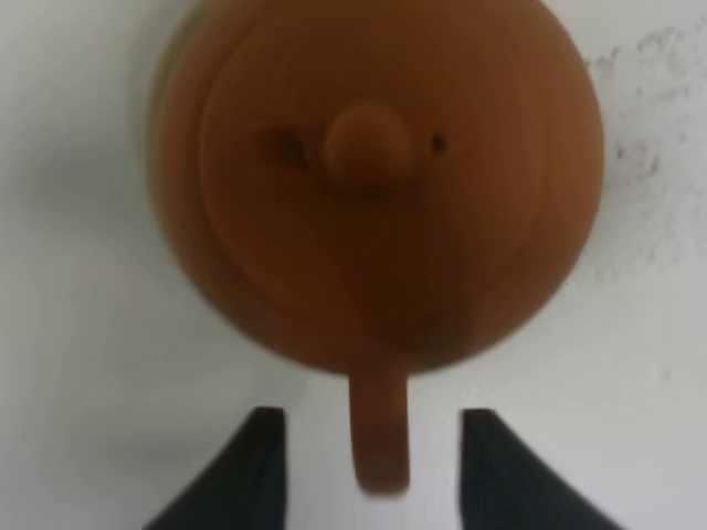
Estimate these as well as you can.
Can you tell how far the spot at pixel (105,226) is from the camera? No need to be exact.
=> 19 centimeters
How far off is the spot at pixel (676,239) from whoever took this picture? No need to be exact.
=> 20 centimeters
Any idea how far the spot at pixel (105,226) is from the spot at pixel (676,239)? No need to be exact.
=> 16 centimeters
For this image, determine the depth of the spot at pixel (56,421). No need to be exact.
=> 20 centimeters
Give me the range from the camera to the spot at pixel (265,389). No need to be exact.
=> 20 centimeters
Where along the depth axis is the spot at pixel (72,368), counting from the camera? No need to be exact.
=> 19 centimeters
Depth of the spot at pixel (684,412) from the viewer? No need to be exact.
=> 20 centimeters
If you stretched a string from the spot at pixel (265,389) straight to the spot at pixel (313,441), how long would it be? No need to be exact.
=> 2 centimeters
